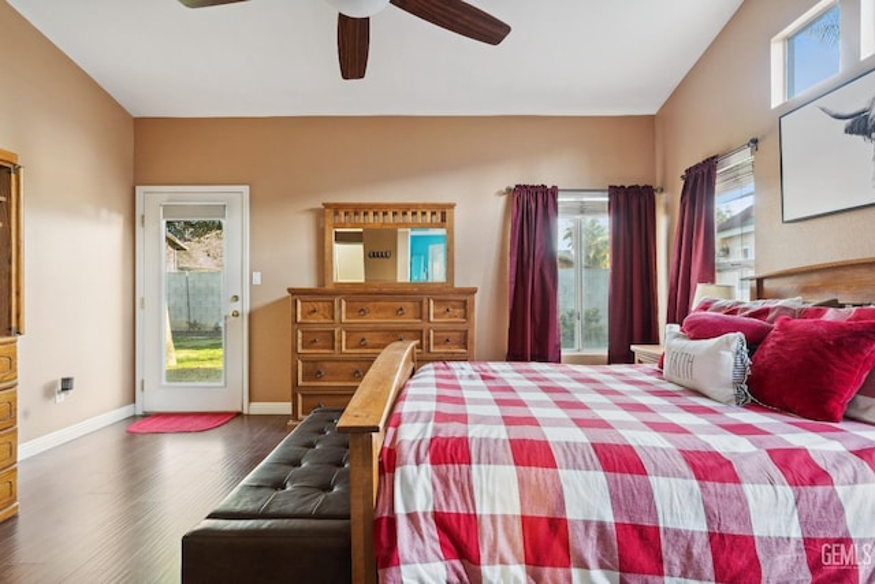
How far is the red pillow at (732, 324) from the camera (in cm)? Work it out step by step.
Edge pixels: (682, 322), (768, 333)
Actual span ≈ 37.2 cm
Span in pixels = sqrt((768 - 682)^2 + (333 - 322)^2) = 87 px
Focal length ≈ 420 px
Distance from the camera = focal length * actual span / span in pixels = 420 * 37.2 / 87 = 179.6 cm
